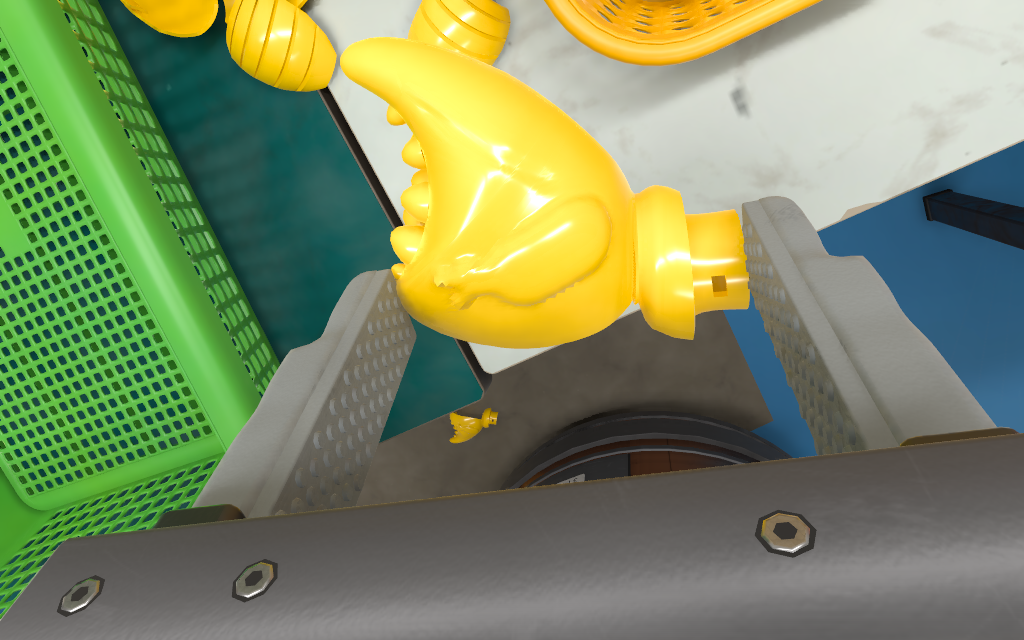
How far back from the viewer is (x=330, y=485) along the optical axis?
0.362 ft

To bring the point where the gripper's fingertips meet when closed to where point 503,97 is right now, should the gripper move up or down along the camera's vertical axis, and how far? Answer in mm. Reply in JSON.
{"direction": "up", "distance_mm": 33}

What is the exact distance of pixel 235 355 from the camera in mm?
256

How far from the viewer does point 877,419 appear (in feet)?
0.266

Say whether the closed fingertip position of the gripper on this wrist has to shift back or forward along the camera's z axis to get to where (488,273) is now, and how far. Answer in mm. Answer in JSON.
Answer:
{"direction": "back", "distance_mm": 20}

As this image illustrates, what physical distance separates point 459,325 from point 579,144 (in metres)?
0.046

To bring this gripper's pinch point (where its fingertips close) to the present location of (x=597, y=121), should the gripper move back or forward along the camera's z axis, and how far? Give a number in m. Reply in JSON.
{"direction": "forward", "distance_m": 0.143}

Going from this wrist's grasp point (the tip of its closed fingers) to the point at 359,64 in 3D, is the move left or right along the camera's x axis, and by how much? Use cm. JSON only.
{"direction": "left", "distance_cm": 4.3}

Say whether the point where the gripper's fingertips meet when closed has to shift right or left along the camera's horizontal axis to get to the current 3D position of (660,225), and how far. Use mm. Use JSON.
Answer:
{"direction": "right", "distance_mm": 19}

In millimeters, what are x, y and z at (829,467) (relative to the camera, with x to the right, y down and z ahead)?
(29, 13, 61)

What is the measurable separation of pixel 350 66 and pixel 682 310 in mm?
85

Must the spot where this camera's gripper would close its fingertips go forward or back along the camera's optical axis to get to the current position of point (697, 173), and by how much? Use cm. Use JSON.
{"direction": "forward", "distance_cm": 14.3}

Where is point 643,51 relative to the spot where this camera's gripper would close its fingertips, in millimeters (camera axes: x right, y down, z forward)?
(33, -82, 77)

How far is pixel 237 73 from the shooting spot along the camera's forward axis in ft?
1.035

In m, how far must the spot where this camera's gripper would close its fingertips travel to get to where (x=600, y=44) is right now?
0.117

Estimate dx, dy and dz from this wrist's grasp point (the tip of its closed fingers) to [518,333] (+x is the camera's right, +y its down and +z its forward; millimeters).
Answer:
(-11, 13, -9)

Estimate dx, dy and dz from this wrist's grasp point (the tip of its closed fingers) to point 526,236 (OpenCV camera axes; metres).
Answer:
(-0.009, -0.006, -0.023)

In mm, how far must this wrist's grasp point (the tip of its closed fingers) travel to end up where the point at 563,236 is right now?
24

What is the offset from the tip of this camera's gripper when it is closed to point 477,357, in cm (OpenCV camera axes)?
(-3.0, 2.9, 18.6)

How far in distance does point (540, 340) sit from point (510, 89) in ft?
0.172
